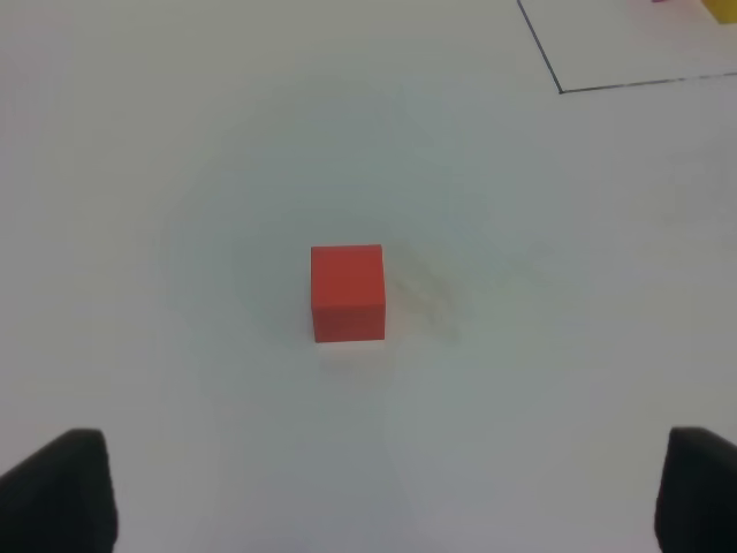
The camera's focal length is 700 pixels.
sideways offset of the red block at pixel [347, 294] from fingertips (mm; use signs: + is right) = -16
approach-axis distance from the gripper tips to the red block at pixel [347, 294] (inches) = 8.9
